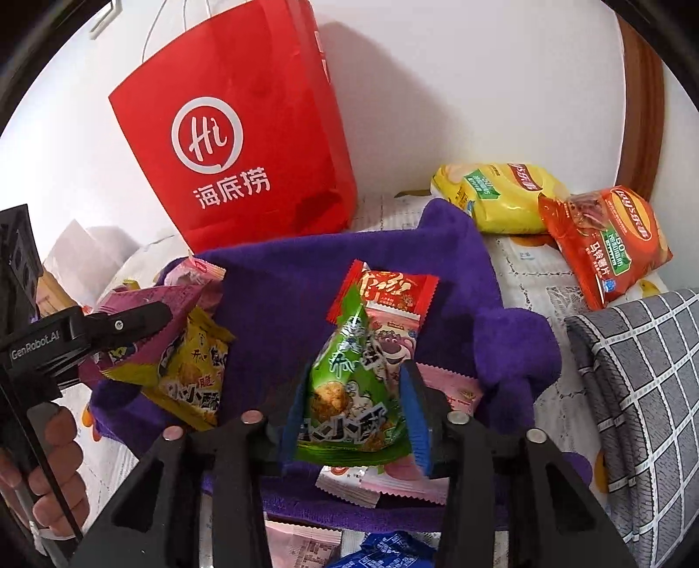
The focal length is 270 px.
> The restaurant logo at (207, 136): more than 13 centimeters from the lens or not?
Yes
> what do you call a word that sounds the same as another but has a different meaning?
it's called a homophone, like "pair" and "pear".
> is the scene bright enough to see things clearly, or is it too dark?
bright and clear
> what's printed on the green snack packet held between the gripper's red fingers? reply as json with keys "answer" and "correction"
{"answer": "chinese characters and a picture of food", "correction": "the gripper's fingers are black and blue, not red"}
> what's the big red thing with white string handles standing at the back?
a paper shopping bag
